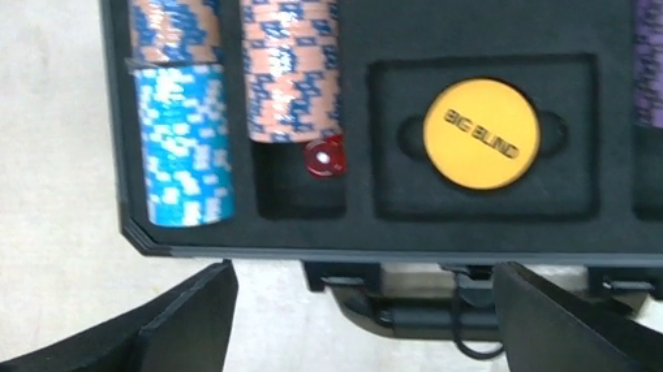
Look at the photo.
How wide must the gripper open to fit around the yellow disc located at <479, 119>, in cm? 5.0 cm.
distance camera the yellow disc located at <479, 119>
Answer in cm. 24.4 cm.
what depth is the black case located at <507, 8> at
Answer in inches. 8.6 in.
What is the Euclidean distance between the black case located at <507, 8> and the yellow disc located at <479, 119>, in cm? 4.9 cm.
